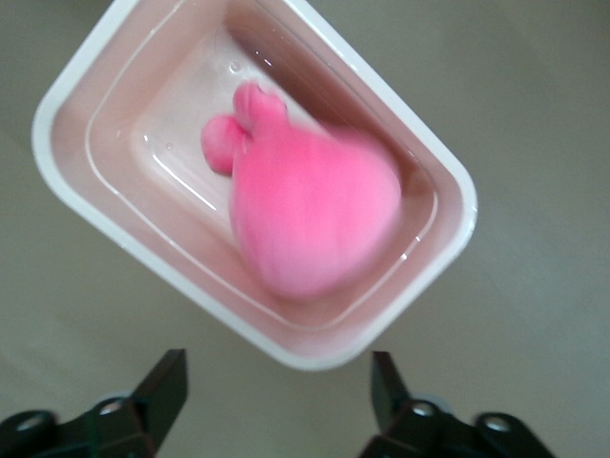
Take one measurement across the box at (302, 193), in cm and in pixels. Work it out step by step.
Physical size ~ 33.9 cm
Edges: (92, 30), (425, 289)
Apparent size = sqrt((425 - 92)**2 + (289 - 30)**2) = 422 px
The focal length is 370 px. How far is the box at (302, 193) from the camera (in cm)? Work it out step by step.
Depth = focal length * physical size / apparent size = 370 * 33.9 / 422 = 29.7 cm
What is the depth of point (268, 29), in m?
0.381
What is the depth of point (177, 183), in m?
0.430
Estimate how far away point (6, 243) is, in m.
0.430
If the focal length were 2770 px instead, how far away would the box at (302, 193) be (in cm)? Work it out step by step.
Depth = focal length * physical size / apparent size = 2770 * 33.9 / 422 = 222.5 cm
